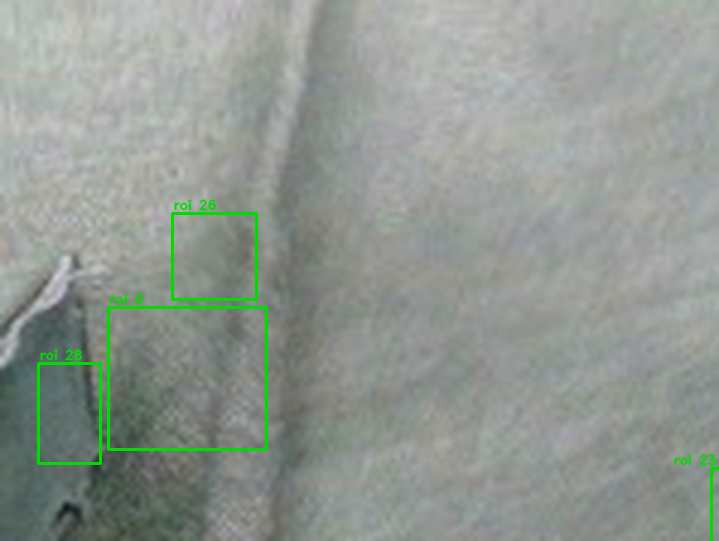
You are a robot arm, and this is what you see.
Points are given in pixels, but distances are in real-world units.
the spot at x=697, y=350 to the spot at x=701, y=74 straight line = 4.5 cm
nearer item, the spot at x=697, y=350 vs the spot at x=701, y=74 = the spot at x=697, y=350
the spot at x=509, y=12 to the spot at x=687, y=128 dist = 3.3 cm
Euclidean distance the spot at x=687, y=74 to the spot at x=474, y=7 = 3.4 cm
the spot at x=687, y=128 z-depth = 15.2 cm
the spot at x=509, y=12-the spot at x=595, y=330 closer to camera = the spot at x=595, y=330
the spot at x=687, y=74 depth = 15.5 cm
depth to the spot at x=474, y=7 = 16.1 cm
